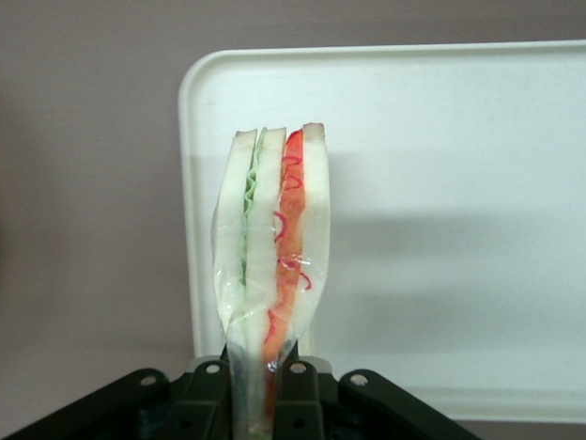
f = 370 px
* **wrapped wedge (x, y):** [273, 265]
